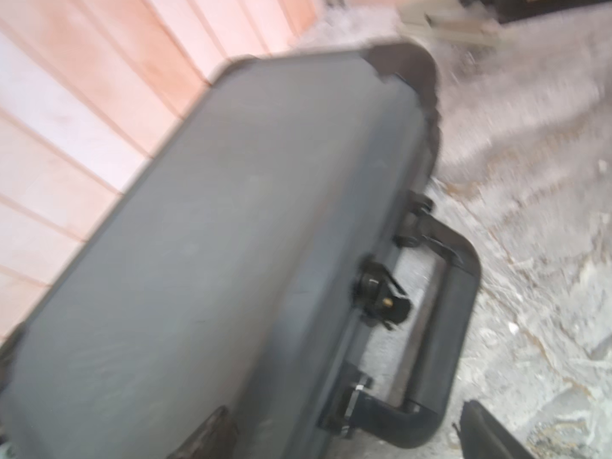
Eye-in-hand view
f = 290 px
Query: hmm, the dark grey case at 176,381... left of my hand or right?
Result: left
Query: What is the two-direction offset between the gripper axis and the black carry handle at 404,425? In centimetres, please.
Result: right 3.2, down 6.8
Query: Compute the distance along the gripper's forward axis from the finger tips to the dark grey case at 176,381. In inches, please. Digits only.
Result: 1.3
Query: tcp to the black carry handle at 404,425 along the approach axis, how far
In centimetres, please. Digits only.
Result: 4.2
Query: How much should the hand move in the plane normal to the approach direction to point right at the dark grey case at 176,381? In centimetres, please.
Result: left 8.0, down 2.3
